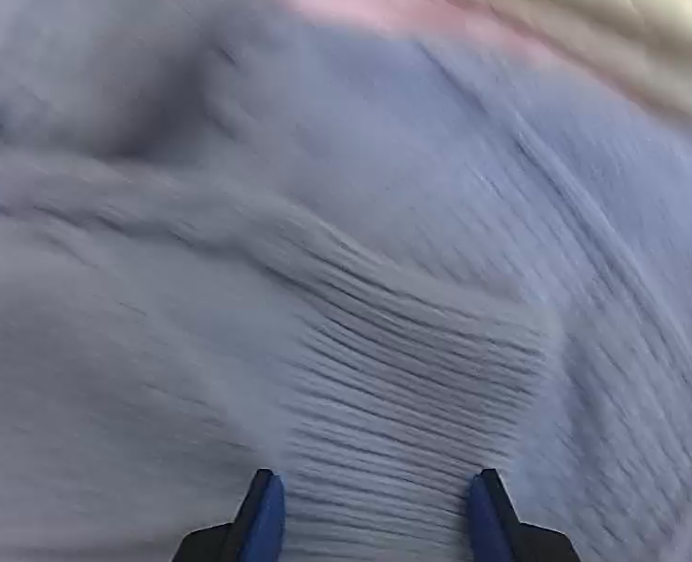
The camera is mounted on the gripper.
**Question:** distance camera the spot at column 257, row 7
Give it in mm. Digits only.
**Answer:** 171

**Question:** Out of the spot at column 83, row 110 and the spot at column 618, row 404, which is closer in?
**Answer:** spot at column 618, row 404

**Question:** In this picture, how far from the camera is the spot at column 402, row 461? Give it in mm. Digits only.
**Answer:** 118

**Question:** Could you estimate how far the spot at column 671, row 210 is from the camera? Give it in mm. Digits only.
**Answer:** 137

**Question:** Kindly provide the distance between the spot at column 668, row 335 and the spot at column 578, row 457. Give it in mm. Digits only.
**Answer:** 39

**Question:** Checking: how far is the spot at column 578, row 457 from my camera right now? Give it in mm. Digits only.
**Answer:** 114

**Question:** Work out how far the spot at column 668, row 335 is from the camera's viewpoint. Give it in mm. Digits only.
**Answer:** 124

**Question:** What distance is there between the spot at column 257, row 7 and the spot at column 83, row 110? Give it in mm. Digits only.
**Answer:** 67

